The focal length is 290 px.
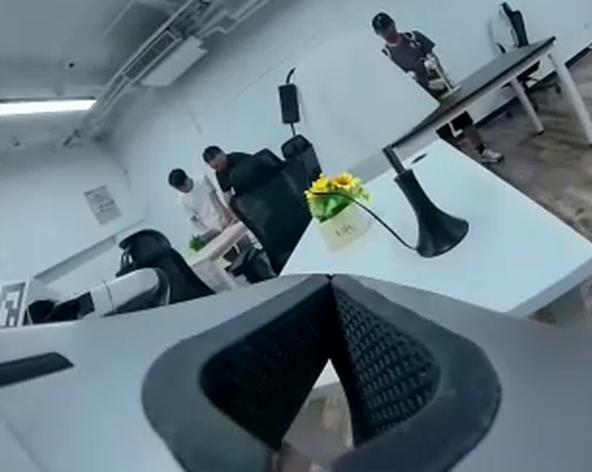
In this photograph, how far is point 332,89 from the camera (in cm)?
36.4

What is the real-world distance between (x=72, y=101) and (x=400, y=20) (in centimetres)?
408.6

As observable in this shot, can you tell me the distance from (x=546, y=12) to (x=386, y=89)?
4.073 meters

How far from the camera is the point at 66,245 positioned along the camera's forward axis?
374.3cm

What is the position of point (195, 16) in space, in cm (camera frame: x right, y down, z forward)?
(-133.2, -255.2, 281.3)

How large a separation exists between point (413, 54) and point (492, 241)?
2.231 meters

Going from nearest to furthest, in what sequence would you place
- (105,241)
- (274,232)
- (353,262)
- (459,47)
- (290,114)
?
1. (290,114)
2. (353,262)
3. (274,232)
4. (459,47)
5. (105,241)

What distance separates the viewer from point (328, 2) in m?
2.813

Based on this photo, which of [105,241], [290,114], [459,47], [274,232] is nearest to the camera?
[290,114]

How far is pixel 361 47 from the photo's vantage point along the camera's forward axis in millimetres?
351

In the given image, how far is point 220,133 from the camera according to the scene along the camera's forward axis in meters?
4.022

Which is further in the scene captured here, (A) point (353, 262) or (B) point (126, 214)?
(B) point (126, 214)

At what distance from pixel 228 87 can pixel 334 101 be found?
154.69 inches

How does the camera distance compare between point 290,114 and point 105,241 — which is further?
point 105,241

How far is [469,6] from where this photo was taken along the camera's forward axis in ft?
7.648

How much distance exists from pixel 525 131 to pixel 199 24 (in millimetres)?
3837

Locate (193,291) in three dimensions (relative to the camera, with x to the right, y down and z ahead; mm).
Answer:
(-496, 287, 1481)

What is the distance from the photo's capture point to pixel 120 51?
10.248ft

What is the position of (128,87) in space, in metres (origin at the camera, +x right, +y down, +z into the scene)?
(-2.394, -1.861, 3.430)

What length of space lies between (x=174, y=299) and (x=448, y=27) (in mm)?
3757

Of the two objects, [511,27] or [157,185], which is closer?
[511,27]

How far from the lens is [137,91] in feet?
13.545

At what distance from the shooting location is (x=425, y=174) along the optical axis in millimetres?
799
